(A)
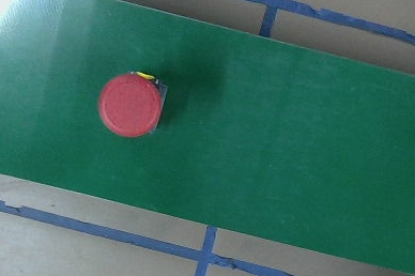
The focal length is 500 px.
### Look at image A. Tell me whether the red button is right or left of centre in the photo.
left

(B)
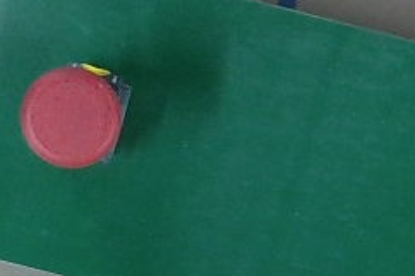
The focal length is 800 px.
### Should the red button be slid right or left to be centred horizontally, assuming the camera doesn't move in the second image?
right

